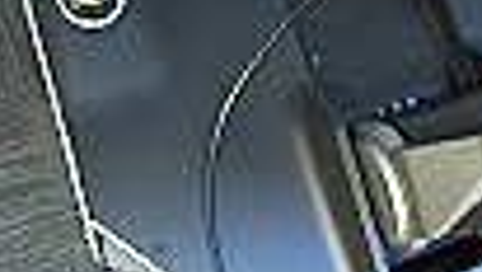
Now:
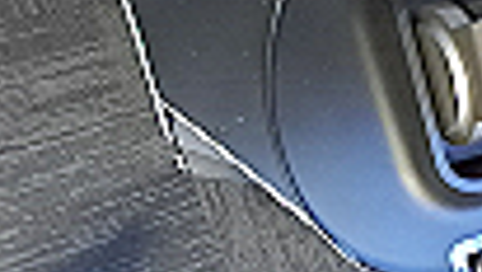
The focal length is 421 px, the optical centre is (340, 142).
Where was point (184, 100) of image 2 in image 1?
[115, 218]
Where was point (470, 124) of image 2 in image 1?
[408, 236]
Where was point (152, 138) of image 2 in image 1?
[77, 240]
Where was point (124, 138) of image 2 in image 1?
[44, 241]
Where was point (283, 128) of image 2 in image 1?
[222, 244]
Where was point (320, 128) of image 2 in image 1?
[262, 241]
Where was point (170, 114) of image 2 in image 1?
[99, 233]
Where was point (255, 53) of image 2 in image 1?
[195, 167]
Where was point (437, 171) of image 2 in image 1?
out of view
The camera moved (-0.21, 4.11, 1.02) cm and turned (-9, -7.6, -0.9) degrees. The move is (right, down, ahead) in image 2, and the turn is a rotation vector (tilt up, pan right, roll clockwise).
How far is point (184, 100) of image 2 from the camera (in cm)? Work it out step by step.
In image 1: (115, 218)
Lens distortion: small
Corrected for the turn = (115, 218) rotated by (9, 7.6, 0.9) degrees = (185, 146)
Disparity in y = 146 − 100 = 46 px
Pixels from centre = 146 − 142 = 4 px
Depth = (focal length × move down − pixels from centre × move ahead) / disparity = (421 × 4.11 − 4 × 1.02) / 46 = (1730.31 − 4.08) / 46 = 1726.23 / 46 = 37.5 cm
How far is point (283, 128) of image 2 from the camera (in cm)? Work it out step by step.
In image 1: (222, 244)
Lens distortion: small
Corrected for the turn = (222, 244) rotated by (9, 7.6, 0.9) degrees = (282, 173)
Disparity in y = 173 − 128 = 45 px
Pixels from centre = 173 − 142 = 31 px
Depth = (focal length × move down − pixels from centre × move ahead) / disparity = (421 × 4.11 − 31 × 1.02) / 45 = (1730.31 − 31.62) / 45 = 1698.69 / 45 = 37.7 cm
